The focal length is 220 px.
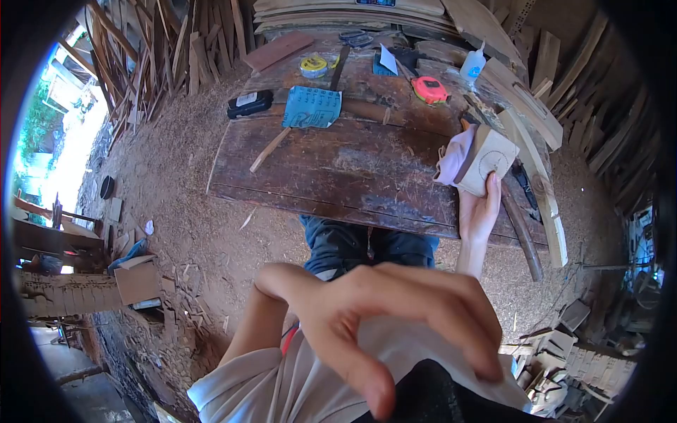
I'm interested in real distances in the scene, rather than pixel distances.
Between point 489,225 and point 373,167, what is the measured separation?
222 mm

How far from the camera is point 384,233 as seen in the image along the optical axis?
67.4 cm

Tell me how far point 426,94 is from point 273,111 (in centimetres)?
31.8

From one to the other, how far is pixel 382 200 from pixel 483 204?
0.572 feet

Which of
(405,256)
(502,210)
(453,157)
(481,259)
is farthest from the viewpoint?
(405,256)

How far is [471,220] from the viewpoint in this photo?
0.307 meters

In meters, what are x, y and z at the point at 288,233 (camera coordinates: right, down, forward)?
(-0.315, 0.109, 1.248)

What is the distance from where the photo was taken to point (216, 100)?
53.72 inches

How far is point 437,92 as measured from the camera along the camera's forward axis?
366 mm

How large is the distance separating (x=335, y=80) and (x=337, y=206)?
28.1cm

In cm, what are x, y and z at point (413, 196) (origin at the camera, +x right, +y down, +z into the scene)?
(12.5, -3.3, 36.1)

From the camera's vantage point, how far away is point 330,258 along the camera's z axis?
572 mm

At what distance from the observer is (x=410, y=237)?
23.66 inches

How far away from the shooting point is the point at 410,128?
385 millimetres

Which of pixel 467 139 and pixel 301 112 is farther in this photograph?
pixel 301 112

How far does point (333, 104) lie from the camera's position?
14.36 inches

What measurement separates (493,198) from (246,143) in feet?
1.451

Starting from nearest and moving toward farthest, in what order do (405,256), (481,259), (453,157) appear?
(453,157) → (481,259) → (405,256)

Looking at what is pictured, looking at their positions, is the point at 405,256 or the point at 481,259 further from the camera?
the point at 405,256

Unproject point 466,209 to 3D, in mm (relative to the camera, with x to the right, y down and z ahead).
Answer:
(205, -10, 315)

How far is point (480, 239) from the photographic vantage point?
29.2 cm

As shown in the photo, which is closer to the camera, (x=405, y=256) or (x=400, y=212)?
(x=400, y=212)

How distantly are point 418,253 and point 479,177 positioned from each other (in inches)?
13.69
